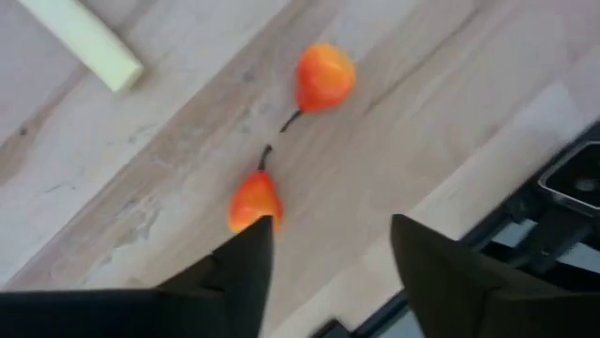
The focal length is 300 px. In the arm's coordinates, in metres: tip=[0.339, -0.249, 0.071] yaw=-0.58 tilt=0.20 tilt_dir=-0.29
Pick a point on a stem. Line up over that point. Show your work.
Stem: pixel (267, 150)
Spot straight below the gripper: (297, 169)
Error right in the image ~ -0.017 m
Error up in the image ~ 0.012 m
Image right, in the arm's axes = (cos(yaw), sin(yaw)) = (cos(-0.58), sin(-0.58)) = (0.836, -0.548)
Image up, in the arm's axes = (-sin(yaw), cos(yaw)) = (0.548, 0.836)
Move = error right * image right + error up * image up = -0.017 * (0.836, -0.548) + 0.012 * (0.548, 0.836) = (-0.008, 0.019) m
New position = tip + move = (0.339, -0.249) + (-0.008, 0.019) = (0.331, -0.230) m
Distance to move = sqrt((-0.008)**2 + 0.019**2) = 0.021 m
Lined up to begin with (within 0.02 m)? 0.021 >= 0.02, so no
